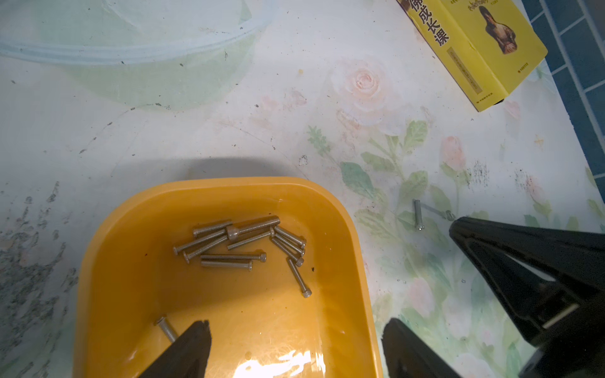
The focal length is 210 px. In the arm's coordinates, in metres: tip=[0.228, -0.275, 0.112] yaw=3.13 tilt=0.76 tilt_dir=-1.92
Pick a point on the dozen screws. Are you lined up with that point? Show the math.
Dozen screws: at (242, 243)
Spot straight below the gripper: (262, 290)
Offset right in the picture ≈ -0.020 m
Offset up in the picture ≈ 0.038 m
Picture right, in the arm's axes = (cos(yaw), sin(yaw)) = (cos(3.13), sin(3.13)) = (-1.000, 0.012)
Picture up, in the arm's axes = (-sin(yaw), cos(yaw)) = (-0.012, -1.000)
Move = offset right · picture right + offset up · picture up = -0.020 · (-1.000, 0.012) + 0.038 · (-0.012, -1.000) = (0.020, -0.038) m
Target = tip + move = (0.228, -0.275) + (0.020, -0.038) = (0.248, -0.313) m
Length of the move = √(0.020² + (-0.038)²) = 0.043 m
Lined up (within 0.02 m)? 0.043 ≥ 0.02, so no
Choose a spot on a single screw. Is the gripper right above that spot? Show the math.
Single screw: at (165, 328)
Spot straight below the gripper: (262, 290)
Offset right in the picture ≈ -0.073 m
Offset up in the picture ≈ -0.022 m
Picture right, in the arm's axes = (cos(yaw), sin(yaw)) = (cos(3.13), sin(3.13)) = (-1.000, 0.012)
Picture up, in the arm's axes = (-sin(yaw), cos(yaw)) = (-0.012, -1.000)
Move = offset right · picture right + offset up · picture up = -0.073 · (-1.000, 0.012) + (-0.022) · (-0.012, -1.000) = (0.073, 0.021) m
Target = tip + move = (0.228, -0.275) + (0.073, 0.021) = (0.301, -0.254) m
Length of the move = √(0.073² + 0.021²) = 0.076 m
Lined up (within 0.02 m)? 0.076 ≥ 0.02, so no
